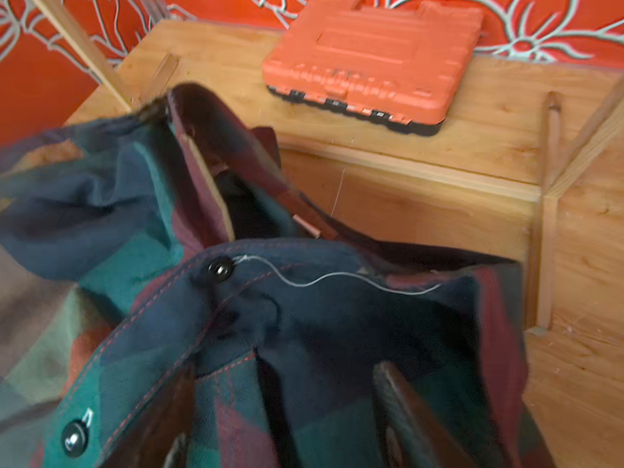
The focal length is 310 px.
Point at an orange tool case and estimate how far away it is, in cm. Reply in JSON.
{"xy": [376, 64], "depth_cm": 41.7}
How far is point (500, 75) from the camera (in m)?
0.44
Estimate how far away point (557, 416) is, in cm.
25.6
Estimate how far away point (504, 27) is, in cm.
45.1
